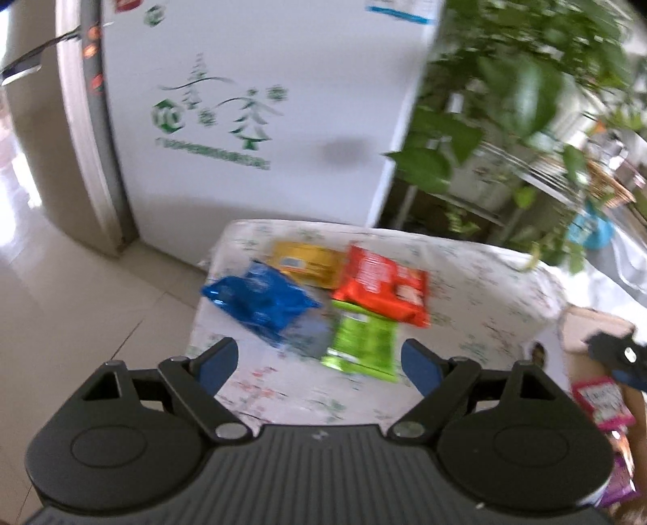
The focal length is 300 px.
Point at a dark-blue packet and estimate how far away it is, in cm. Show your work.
Pixel: (263, 299)
Opposite edges: (241, 323), (280, 272)
Apparent span = sqrt((280 - 241)^2 + (323 - 272)^2) = 64 px
Physical span: about 5.5 cm
Depth = focal length * physical span / apparent span = 300 * 5.5 / 64 = 25.8 cm
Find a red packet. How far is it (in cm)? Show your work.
Pixel: (389, 288)
Opposite edges: (343, 271), (425, 302)
Apparent span = sqrt((425 - 343)^2 + (302 - 271)^2) = 88 px
Physical span: about 9.3 cm
Depth = focal length * physical span / apparent span = 300 * 9.3 / 88 = 31.7 cm
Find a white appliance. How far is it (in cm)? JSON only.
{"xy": [248, 108], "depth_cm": 33.2}
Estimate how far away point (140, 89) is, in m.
0.35
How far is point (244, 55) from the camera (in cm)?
28.0
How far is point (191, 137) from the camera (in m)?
0.39
